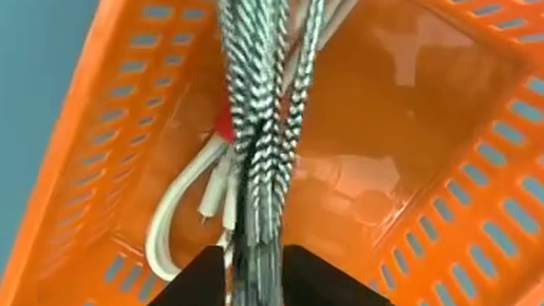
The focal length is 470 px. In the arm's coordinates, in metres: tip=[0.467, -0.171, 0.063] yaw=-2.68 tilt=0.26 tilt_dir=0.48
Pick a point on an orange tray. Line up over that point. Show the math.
Orange tray: at (451, 124)
Going straight down, the gripper lands at: (263, 271)
Offset right in the picture ≈ 0.048 m
Offset up in the picture ≈ 0.024 m
Picture right, in the arm's axes = (cos(yaw), sin(yaw)) = (cos(-2.68), sin(-2.68)) = (-0.895, -0.445)
Picture up, in the arm's axes = (-sin(yaw), cos(yaw)) = (0.445, -0.895)
Move = offset right * picture right + offset up * picture up = 0.048 * (-0.895, -0.445) + 0.024 * (0.445, -0.895) = (-0.032, -0.043) m
Target = tip + move = (0.467, -0.171) + (-0.032, -0.043) = (0.435, -0.214) m
Distance to move = sqrt((-0.032)^2 + (-0.043)^2) = 0.054 m
Lined up already (within 0.02 m)? 0.054 >= 0.02, so no
